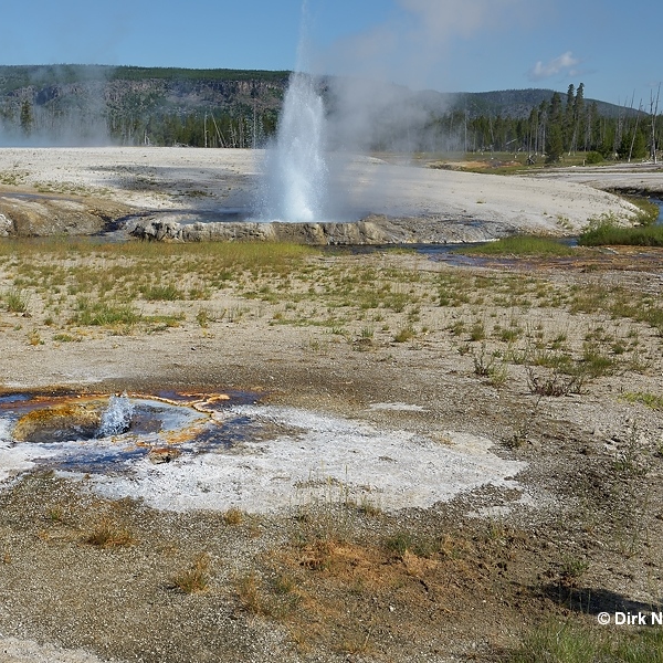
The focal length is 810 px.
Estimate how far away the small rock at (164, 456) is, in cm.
878.1
